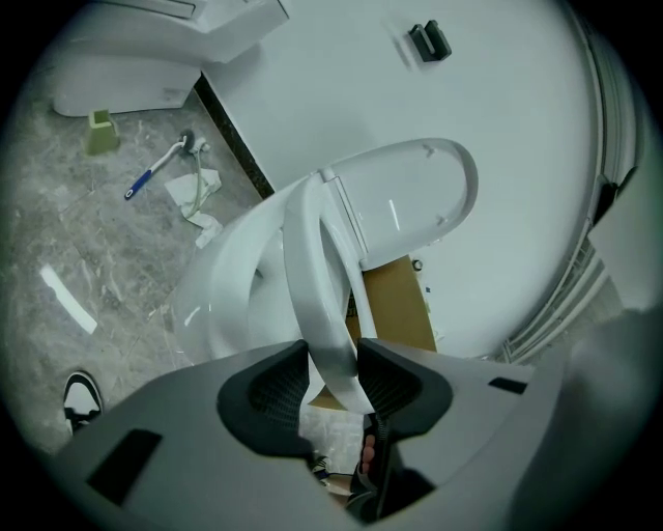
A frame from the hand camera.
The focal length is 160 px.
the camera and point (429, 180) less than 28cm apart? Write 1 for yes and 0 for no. 0
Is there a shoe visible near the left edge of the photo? Yes, there is one.
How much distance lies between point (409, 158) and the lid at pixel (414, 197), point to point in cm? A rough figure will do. 14
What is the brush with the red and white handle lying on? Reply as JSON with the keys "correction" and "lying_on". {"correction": "The handle is blue and white, not red and white.", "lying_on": "the grey floor"}
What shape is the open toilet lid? It is a long, rounded oval with a straighter edge at the hinge.
